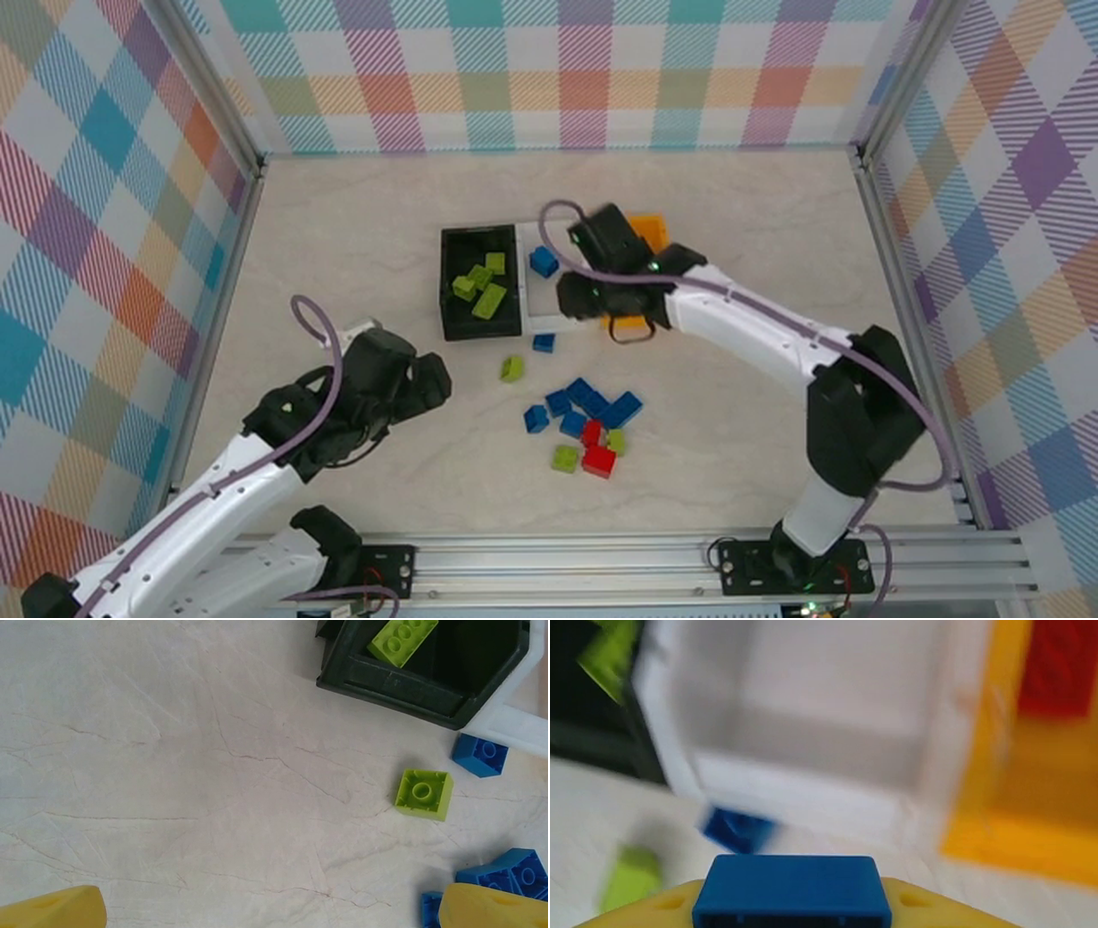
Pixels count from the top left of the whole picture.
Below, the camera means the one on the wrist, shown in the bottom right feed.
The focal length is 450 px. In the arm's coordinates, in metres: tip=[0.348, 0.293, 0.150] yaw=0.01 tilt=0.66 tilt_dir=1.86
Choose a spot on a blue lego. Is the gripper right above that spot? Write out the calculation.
Blue lego: pixel (791, 905)
Where the gripper would land: (791, 904)
Gap right in the image ~ 0.006 m
Gap up in the image ~ 0.005 m
Image right, in the arm's axes = (cos(yaw), sin(yaw)) = (cos(0.01), sin(0.01)) = (1.000, 0.010)
Image up, in the arm's axes = (-sin(yaw), cos(yaw)) = (-0.010, 1.000)
Move = gap right * image right + gap up * image up = 0.006 * (1.000, 0.010) + 0.005 * (-0.010, 1.000) = (0.006, 0.005) m
Goal = tip + move = (0.348, 0.293) + (0.006, 0.005) = (0.354, 0.298) m
Length of the move = sqrt(0.006**2 + 0.005**2) = 0.008 m
Lined up (within 0.02 m)? 0.008 < 0.02, so yes
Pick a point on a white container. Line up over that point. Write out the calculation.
White container: pixel (800, 706)
Where the gripper would land: (791, 904)
Gap right in the image ~ -0.021 m, ignoring height (the point only appears right of the landing spot because of the viewpoint)
Gap up in the image ~ 0.073 m
Image right, in the arm's axes = (cos(yaw), sin(yaw)) = (cos(0.01), sin(0.01)) = (1.000, 0.010)
Image up, in the arm's axes = (-sin(yaw), cos(yaw)) = (-0.010, 1.000)
Move = gap right * image right + gap up * image up = -0.021 * (1.000, 0.010) + 0.073 * (-0.010, 1.000) = (-0.022, 0.073) m
Goal = tip + move = (0.348, 0.293) + (-0.022, 0.073) = (0.326, 0.366) m
Length of the move = sqrt((-0.022)**2 + 0.073**2) = 0.076 m
Lined up to begin with (within 0.02 m)? 0.076 >= 0.02, so no
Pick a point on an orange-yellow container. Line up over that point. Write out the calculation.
Orange-yellow container: pixel (1063, 803)
Where the gripper would land: (791, 904)
Gap right in the image ~ 0.098 m
Gap up in the image ~ 0.021 m
Image right, in the arm's axes = (cos(yaw), sin(yaw)) = (cos(0.01), sin(0.01)) = (1.000, 0.010)
Image up, in the arm's axes = (-sin(yaw), cos(yaw)) = (-0.010, 1.000)
Move = gap right * image right + gap up * image up = 0.098 * (1.000, 0.010) + 0.021 * (-0.010, 1.000) = (0.098, 0.022) m
Goal = tip + move = (0.348, 0.293) + (0.098, 0.022) = (0.446, 0.315) m
Length of the move = sqrt(0.098**2 + 0.022**2) = 0.100 m
Lined up to begin with (within 0.02 m)? 0.100 >= 0.02, so no
